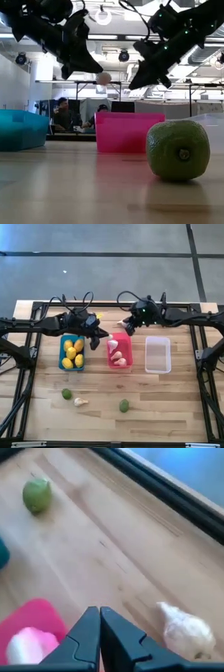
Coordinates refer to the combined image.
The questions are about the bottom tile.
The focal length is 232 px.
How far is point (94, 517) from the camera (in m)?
0.345
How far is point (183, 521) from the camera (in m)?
0.305
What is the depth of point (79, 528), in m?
0.342
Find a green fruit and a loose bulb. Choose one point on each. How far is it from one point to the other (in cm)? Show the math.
Green fruit: at (36, 495), depth ≈ 35.3 cm
Loose bulb: at (187, 630), depth ≈ 20.6 cm
Gap in the image plane ≈ 23.7 cm
Depth gap = 35.3 − 20.6 = 14.7 cm
Distance = √(gap in the image plane² + depth gap²) = √(23.7² + 14.7²) = 27.9 cm
